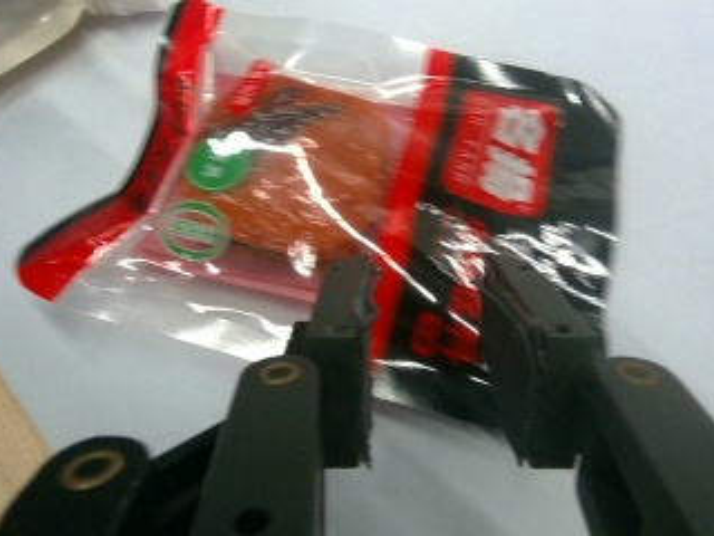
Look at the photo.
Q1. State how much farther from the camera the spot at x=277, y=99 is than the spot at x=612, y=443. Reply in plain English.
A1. Roughly 91 mm farther from the camera.

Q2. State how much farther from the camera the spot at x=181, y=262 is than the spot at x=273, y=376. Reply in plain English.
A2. Roughly 71 mm farther from the camera.

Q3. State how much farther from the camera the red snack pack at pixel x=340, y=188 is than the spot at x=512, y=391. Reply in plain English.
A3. Roughly 57 mm farther from the camera.

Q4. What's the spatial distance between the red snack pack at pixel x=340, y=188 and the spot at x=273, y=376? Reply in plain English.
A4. Best guess: 79 mm.

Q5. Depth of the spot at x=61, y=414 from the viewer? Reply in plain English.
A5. About 141 mm from the camera.

